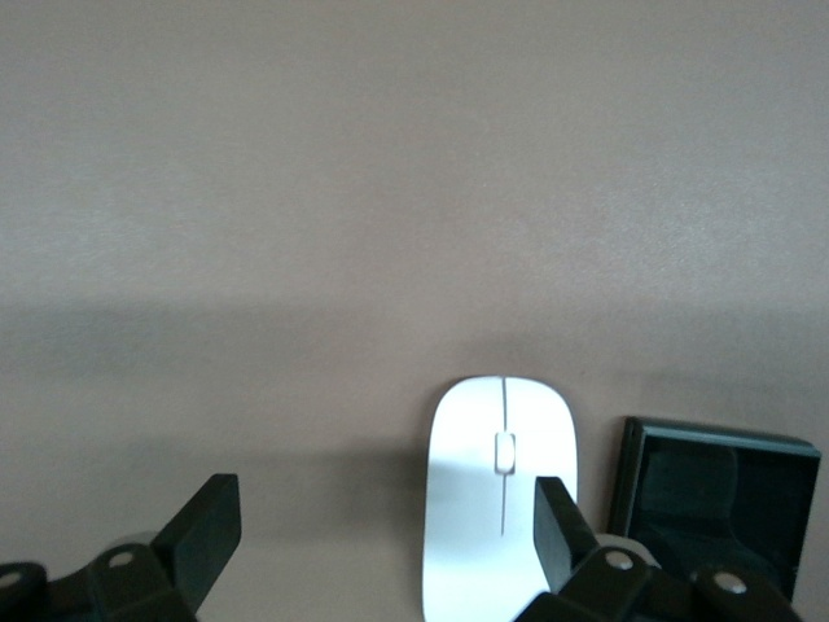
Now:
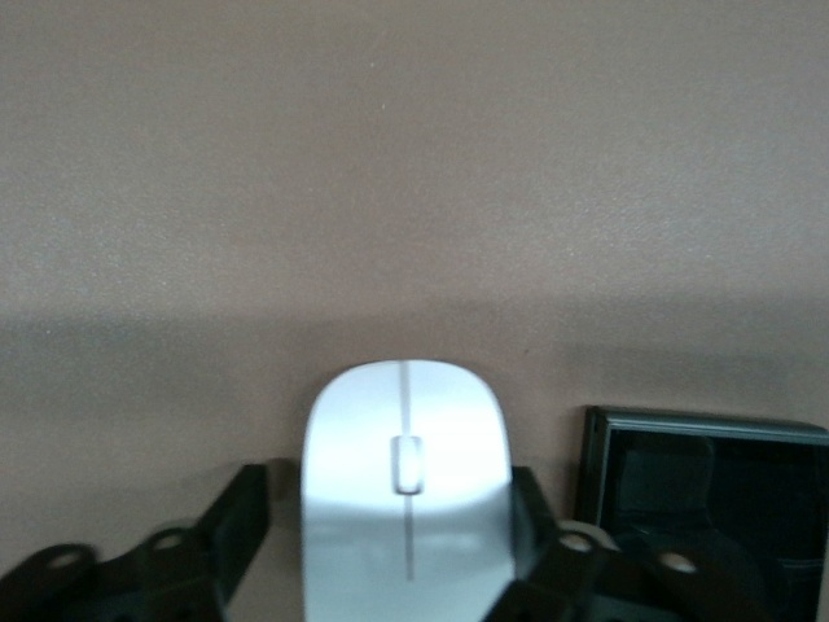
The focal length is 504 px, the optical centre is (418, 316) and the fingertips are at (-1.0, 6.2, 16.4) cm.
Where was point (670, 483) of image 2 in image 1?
[687, 479]
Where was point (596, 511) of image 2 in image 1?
[628, 508]
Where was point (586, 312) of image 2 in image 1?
[629, 345]
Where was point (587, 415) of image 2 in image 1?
[626, 423]
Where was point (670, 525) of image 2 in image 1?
[689, 529]
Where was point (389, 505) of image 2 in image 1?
[490, 480]
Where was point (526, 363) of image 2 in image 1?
[582, 381]
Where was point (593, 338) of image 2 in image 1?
[634, 365]
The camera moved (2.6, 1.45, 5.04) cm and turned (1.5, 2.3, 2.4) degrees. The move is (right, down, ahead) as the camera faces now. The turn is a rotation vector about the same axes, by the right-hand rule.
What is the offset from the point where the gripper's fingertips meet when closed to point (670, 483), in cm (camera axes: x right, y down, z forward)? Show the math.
Same point in image 1: (687, 479)
Lens distortion: small
Corrected for the turn = (687, 479) rotated by (-1.5, -2.3, -2.4) degrees = (670, 479)
Parallax in y = 479 - 483 = -4 px, too small to triangulate
Depth by eye: about 14.5 cm
Right of the camera = (x - centre x) * depth / focal length = (670 - 418) * 14.5 / 504 = 7.2 cm
Down from the camera = (y - centre y) * depth / focal length = (483 - 316) * 14.5 / 504 = 4.8 cm
From the fingertips = (right, down, depth) - fingertips = (7.2, 4.8, 14.5) - (-1.0, 6.2, 16.4) = (8.2, -1.4, -1.9) cm
Would closing now pinch that exact spot? no
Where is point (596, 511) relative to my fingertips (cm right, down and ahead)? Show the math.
Same point in image 1: (628, 508)
Lens distortion: small, but there's too little parallax to triangulate reliably
Depth by eye: about 14.4 cm
Right of the camera = (x - centre x) * depth / focal length = (596 - 418) * 14.4 / 504 = 5.1 cm
Down from the camera = (y - centre y) * depth / focal length = (511 - 316) * 14.4 / 504 = 5.6 cm
From the fingertips = (right, down, depth) - fingertips = (5.1, 5.6, 14.4) - (-1.0, 6.2, 16.4) = (6.1, -0.6, -2.0) cm
Would closing now pinch that exact spot? no
